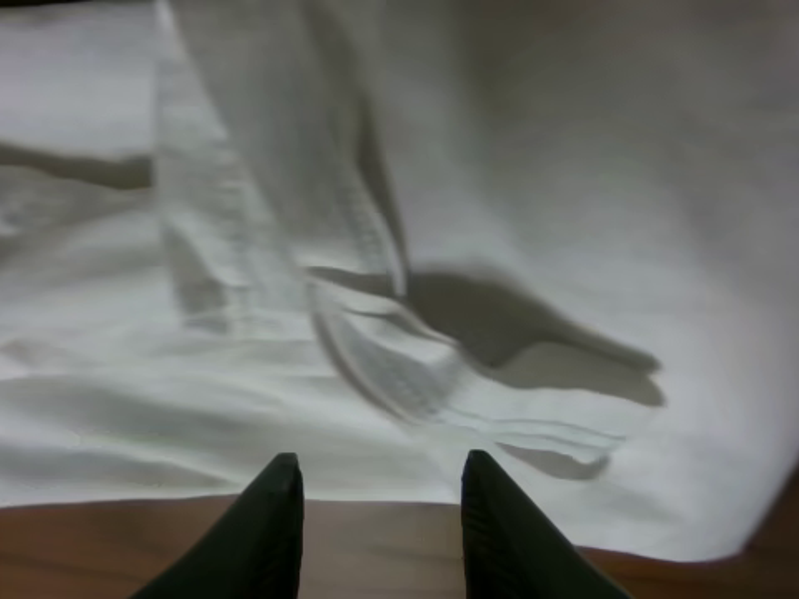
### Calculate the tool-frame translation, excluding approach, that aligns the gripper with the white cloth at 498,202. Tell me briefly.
It's 0.031 m right and 0.034 m up.

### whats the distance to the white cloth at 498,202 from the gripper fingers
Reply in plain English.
Distance from the fingertips to the white cloth at 498,202: 0.086 m.

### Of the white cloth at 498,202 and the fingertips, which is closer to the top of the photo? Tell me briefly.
The white cloth at 498,202 is closer to the top edge than the fingertips.

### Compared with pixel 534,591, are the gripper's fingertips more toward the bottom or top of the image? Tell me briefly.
The gripper's fingertips are closer to the top edge than pixel 534,591.

